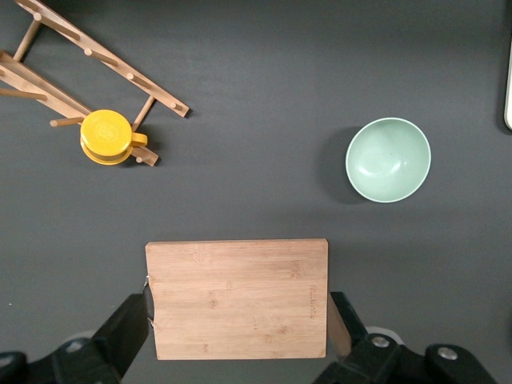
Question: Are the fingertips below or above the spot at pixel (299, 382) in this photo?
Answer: above

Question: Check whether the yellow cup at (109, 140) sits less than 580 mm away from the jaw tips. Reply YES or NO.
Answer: YES

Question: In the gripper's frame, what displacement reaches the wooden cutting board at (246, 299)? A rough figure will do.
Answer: 1 cm to the left, then 17 cm down, then 40 cm forward

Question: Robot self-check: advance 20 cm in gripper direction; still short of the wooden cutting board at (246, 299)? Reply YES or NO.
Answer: YES

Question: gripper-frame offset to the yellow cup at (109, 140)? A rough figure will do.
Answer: 20 cm to the left, then 12 cm up, then 28 cm forward

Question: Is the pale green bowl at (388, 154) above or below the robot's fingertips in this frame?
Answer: above

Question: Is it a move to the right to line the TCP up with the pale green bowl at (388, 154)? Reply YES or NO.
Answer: YES

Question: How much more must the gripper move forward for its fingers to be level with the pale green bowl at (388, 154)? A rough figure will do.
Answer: 37 cm

